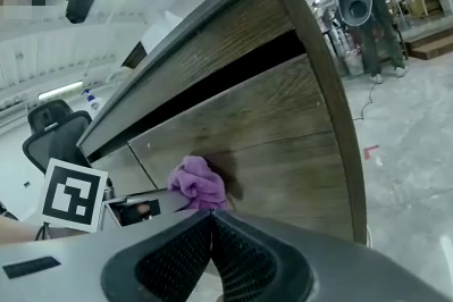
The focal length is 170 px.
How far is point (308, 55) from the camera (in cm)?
13.2
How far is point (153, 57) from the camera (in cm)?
20.5
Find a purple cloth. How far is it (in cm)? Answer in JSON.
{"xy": [191, 177], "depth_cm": 22.5}
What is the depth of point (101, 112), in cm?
34.9
